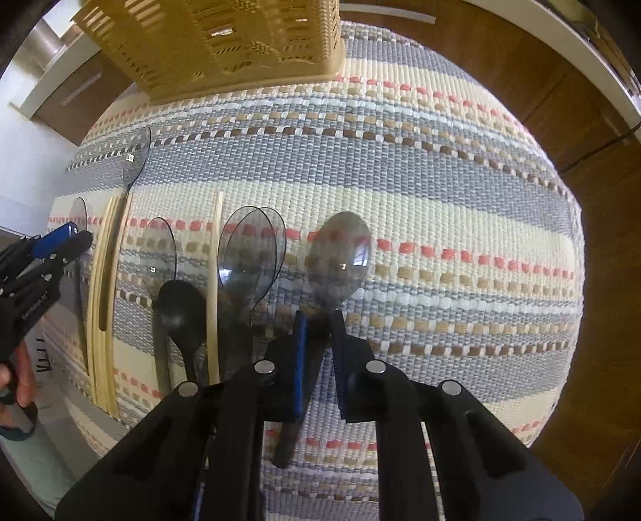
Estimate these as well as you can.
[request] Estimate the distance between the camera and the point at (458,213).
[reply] About 133 mm.
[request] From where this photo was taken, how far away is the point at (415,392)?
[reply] About 64 mm.
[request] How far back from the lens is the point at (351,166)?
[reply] About 140 mm.
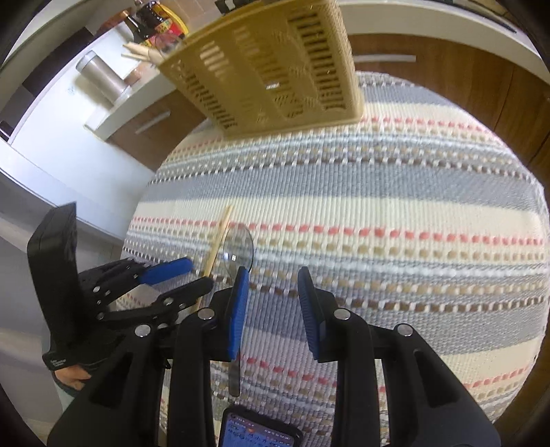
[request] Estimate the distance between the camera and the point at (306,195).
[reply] About 194 mm.
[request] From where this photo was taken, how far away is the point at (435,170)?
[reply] About 147 mm.
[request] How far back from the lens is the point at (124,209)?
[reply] About 547 mm.
